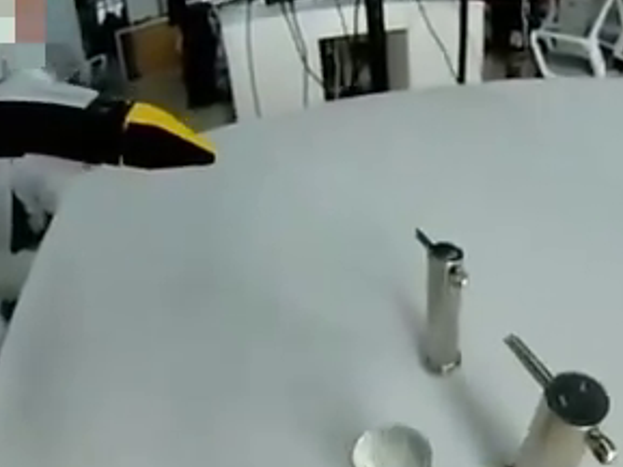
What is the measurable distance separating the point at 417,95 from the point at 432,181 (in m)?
0.238

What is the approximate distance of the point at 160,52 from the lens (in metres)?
3.995

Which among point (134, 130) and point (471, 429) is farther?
point (134, 130)

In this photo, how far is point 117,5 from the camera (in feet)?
12.292

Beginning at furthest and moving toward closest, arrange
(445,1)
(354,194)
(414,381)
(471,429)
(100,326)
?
(445,1)
(354,194)
(100,326)
(414,381)
(471,429)

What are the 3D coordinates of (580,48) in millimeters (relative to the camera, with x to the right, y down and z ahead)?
(1277, -984, 1865)

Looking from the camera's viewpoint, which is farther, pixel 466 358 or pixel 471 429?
pixel 466 358

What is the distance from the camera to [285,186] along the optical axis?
36.7 centimetres

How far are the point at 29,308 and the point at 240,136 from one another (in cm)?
28.1

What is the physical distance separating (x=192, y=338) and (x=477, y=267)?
16.4 cm

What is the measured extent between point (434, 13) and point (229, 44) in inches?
35.01

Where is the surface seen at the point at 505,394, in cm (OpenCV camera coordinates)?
(8.2, 6.8, 17.4)

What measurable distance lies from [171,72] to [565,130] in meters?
4.291

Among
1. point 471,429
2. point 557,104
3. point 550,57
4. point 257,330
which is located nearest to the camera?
point 471,429

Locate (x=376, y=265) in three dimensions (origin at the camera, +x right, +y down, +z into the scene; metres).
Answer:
(0.038, 0.019, 0.264)

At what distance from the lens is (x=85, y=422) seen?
0.195m

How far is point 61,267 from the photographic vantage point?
12.68 inches

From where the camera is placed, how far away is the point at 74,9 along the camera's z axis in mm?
3514

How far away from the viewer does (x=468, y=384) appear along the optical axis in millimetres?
183

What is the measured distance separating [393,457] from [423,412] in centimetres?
8.7

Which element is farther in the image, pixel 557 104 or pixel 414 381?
pixel 557 104

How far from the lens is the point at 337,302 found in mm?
242

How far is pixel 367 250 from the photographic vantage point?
0.276 meters
